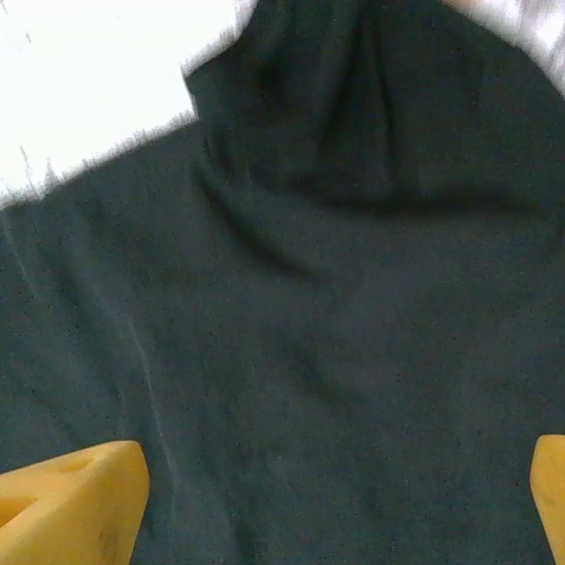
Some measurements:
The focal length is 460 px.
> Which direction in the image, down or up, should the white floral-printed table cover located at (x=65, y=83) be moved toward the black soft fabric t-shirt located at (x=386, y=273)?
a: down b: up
a
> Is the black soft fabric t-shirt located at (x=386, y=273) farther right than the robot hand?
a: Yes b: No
a
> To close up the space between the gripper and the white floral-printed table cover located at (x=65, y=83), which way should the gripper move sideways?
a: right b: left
b
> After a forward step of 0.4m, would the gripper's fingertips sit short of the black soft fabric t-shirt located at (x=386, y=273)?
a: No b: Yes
a
